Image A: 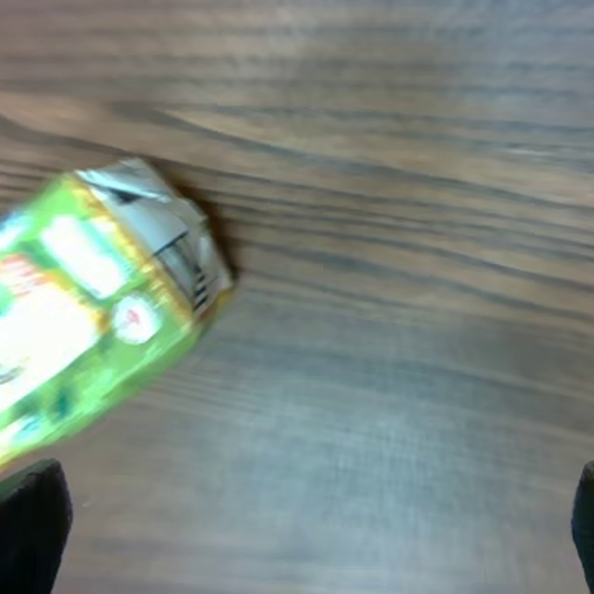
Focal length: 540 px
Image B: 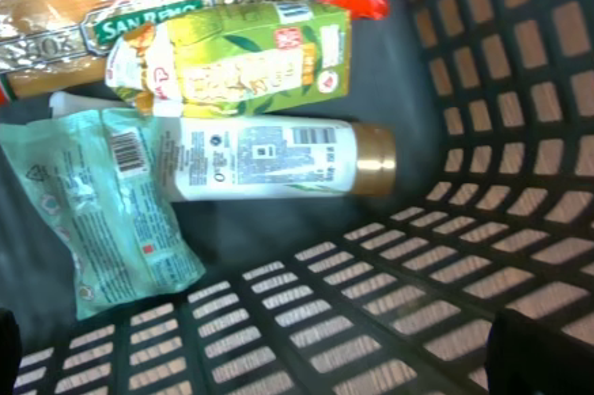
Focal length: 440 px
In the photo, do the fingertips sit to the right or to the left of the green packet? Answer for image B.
Right
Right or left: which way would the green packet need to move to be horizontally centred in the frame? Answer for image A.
Right
